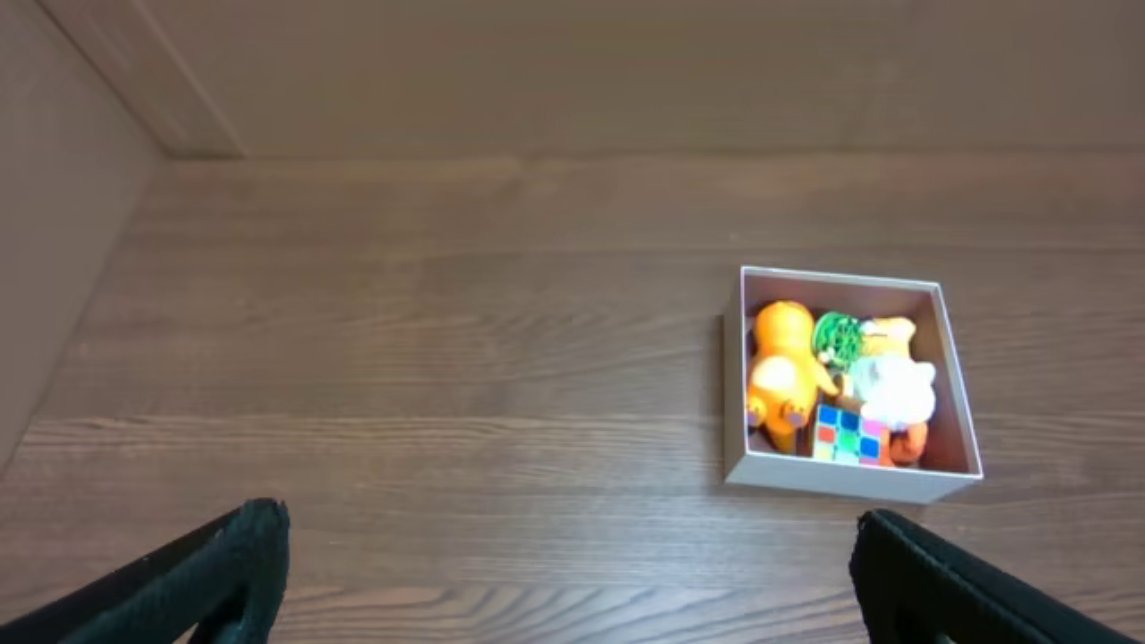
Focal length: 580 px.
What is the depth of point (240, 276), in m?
0.691
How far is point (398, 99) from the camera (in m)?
0.708
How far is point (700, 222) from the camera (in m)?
0.720
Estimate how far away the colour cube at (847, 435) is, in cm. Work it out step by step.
Physical size ≈ 5.8 cm
Opposite edges: (815, 431), (881, 440)
Apparent size = sqrt((881 - 815)^2 + (440 - 431)^2) = 67 px
Depth = focal length * physical size / apparent size = 580 * 5.8 / 67 = 50.2 cm
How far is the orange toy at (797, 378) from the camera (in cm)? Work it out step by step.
Physical size ≈ 8.1 cm
Opposite edges: (750, 372), (832, 383)
Apparent size = sqrt((832 - 750)^2 + (383 - 372)^2) = 83 px
Depth = focal length * physical size / apparent size = 580 * 8.1 / 83 = 56.6 cm
